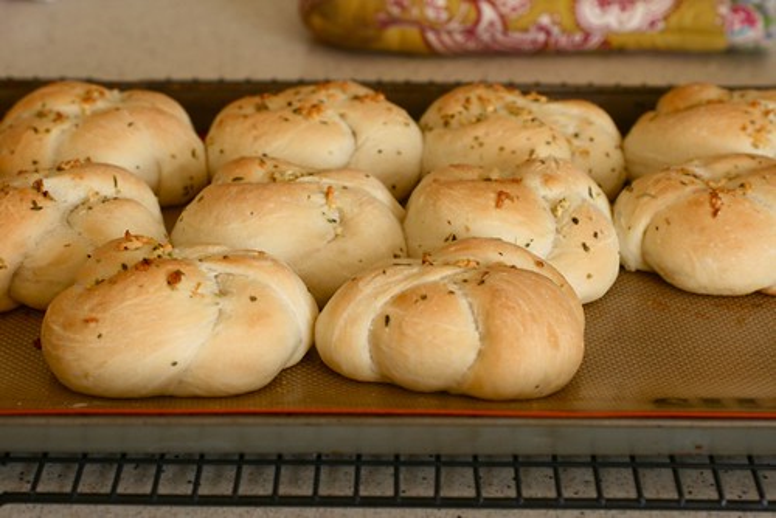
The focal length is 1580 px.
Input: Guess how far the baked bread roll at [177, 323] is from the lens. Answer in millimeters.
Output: I'd say 510 mm.
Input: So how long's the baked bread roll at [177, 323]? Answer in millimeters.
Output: About 90 mm, I think.
